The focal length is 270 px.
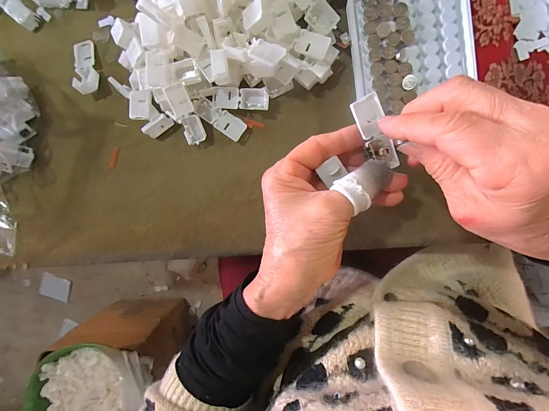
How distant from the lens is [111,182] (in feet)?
0.958

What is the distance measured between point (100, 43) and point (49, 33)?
0.068 m

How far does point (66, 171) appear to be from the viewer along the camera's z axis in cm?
30.1

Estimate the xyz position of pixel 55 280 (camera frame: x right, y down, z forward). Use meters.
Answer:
(-0.910, 0.314, 1.137)

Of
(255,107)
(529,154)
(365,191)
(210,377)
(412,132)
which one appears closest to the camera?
(529,154)

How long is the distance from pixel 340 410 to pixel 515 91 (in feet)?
0.944

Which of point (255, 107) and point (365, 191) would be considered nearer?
point (365, 191)

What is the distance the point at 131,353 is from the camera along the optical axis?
625mm

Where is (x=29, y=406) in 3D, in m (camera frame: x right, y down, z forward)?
(-0.636, 0.522, 0.710)

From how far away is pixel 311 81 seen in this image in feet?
0.820

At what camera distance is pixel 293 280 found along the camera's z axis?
0.182 meters

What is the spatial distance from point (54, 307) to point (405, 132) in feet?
5.227

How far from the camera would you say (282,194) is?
0.625 feet

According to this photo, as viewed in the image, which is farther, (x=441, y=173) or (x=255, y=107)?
(x=255, y=107)

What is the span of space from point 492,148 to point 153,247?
11.48 inches

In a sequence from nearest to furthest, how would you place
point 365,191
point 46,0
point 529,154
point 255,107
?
1. point 529,154
2. point 365,191
3. point 255,107
4. point 46,0

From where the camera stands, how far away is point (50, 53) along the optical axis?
0.307 m

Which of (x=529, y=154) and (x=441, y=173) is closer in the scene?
(x=529, y=154)

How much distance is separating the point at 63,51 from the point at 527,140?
1.372ft

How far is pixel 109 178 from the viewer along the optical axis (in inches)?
11.51

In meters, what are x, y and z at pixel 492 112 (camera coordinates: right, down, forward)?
(0.110, -0.047, 0.138)

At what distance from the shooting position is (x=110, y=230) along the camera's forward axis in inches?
11.59

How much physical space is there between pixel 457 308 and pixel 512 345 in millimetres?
59
